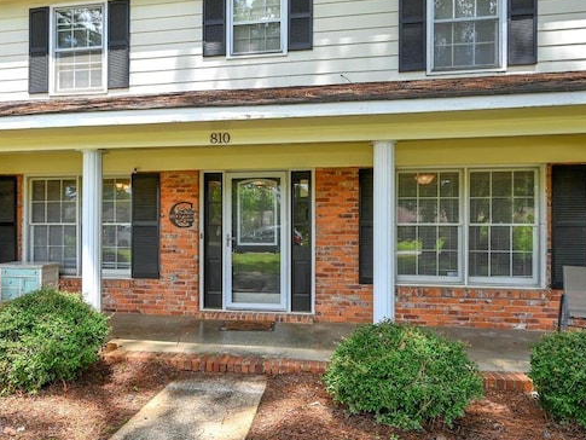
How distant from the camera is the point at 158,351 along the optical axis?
4.38 meters

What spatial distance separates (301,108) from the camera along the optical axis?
391cm

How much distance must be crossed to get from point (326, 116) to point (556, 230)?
351cm

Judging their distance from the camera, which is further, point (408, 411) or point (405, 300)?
point (405, 300)

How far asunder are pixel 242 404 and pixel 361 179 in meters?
3.43

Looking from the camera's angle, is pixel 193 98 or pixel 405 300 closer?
pixel 193 98

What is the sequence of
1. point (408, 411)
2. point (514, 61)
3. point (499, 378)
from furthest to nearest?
point (514, 61) → point (499, 378) → point (408, 411)

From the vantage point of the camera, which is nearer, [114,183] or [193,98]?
[193,98]

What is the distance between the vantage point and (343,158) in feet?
18.7

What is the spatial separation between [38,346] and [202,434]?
1579mm

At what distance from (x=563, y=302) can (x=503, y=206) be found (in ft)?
4.59

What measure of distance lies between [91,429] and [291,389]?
1.62 m

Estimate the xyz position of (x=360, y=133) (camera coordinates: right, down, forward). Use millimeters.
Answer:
(651, -840, 4207)

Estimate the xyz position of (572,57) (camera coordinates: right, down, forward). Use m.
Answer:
(3.35, -1.95, 5.42)

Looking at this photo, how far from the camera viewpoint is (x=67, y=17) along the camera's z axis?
20.2 feet

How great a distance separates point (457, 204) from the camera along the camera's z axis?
579cm

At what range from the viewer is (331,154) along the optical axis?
5721 mm

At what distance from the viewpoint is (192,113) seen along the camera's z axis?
13.3ft

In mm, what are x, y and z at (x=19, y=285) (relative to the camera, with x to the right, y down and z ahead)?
(-3992, 961, 5879)

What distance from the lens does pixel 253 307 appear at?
608 cm

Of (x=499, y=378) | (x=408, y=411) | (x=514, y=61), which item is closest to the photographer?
(x=408, y=411)

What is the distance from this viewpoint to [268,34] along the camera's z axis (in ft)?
19.3

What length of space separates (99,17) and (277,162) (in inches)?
136
